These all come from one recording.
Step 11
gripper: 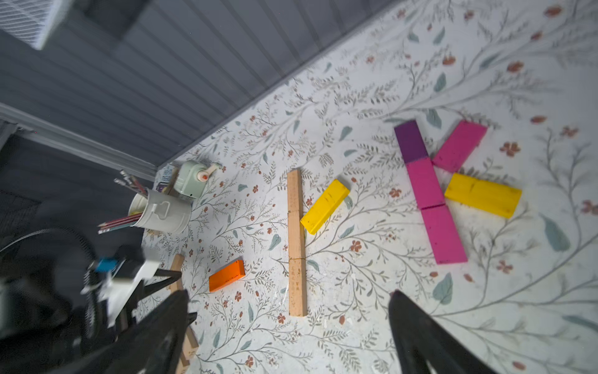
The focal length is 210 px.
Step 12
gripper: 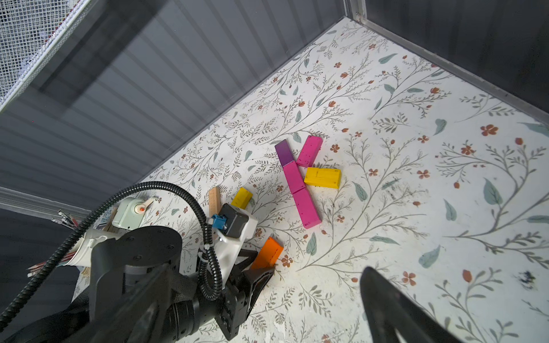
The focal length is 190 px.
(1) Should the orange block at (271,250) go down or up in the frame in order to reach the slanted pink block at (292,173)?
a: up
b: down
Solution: a
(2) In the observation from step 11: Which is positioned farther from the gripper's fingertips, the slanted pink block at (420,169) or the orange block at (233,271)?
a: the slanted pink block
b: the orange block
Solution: b
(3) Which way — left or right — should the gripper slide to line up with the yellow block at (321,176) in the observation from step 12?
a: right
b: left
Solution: a
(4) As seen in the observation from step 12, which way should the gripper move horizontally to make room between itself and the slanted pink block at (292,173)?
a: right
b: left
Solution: b
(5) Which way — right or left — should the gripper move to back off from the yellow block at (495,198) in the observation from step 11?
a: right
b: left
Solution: b
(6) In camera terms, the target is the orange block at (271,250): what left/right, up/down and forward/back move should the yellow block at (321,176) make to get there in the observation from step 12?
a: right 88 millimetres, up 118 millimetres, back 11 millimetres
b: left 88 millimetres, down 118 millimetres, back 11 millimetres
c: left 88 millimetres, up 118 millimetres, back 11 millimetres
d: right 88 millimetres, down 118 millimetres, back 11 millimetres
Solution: b
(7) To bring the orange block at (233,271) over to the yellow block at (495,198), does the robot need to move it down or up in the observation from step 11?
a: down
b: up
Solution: b
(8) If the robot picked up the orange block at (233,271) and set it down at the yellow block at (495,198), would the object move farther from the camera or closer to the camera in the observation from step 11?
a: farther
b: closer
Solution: b
